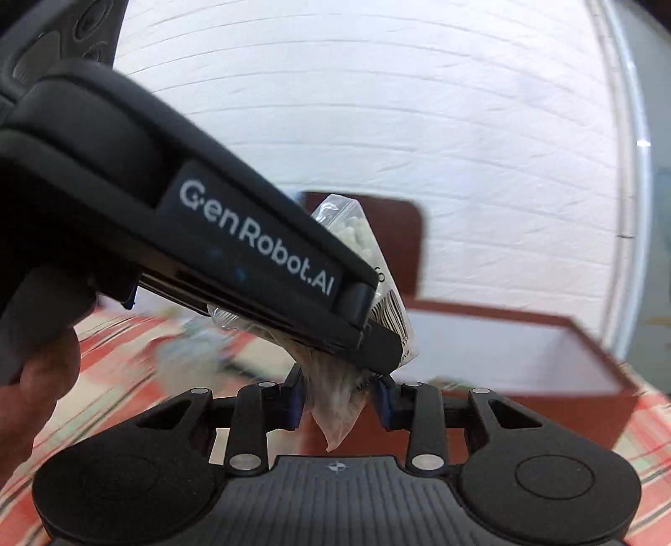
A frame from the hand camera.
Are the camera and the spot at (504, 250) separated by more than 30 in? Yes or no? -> No
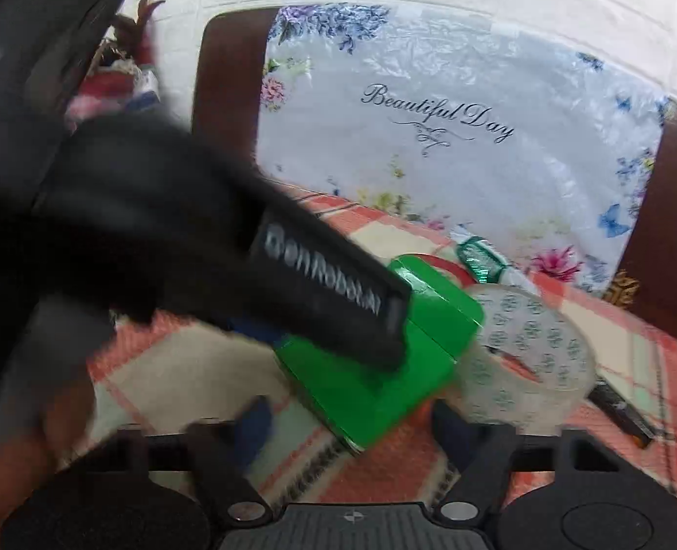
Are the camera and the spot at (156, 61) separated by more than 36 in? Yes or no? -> No
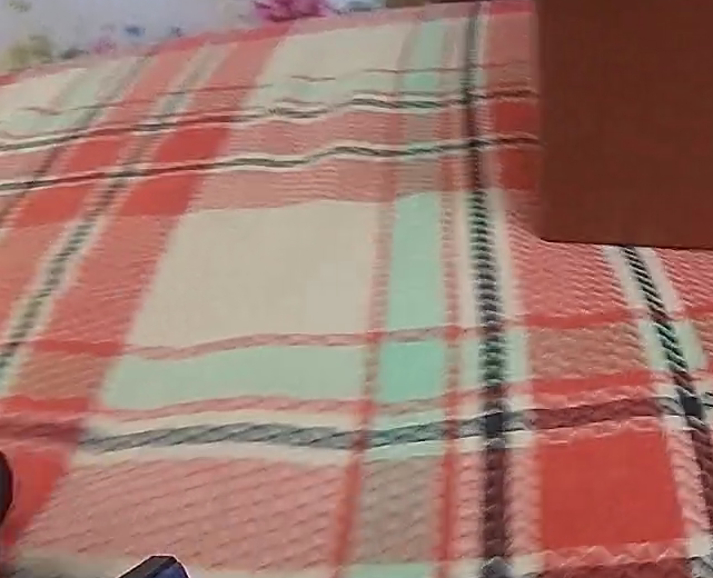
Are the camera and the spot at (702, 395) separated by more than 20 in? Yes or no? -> No
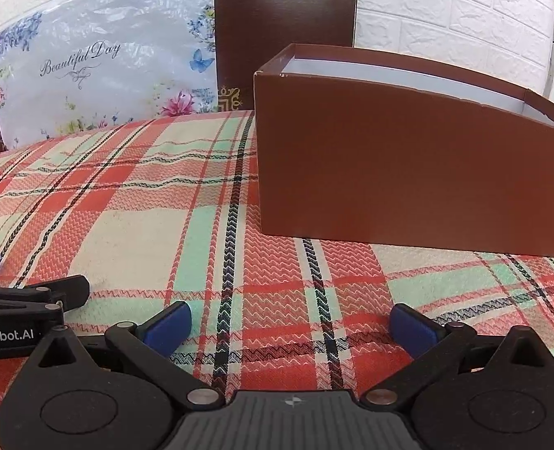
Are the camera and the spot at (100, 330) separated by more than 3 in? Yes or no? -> Yes
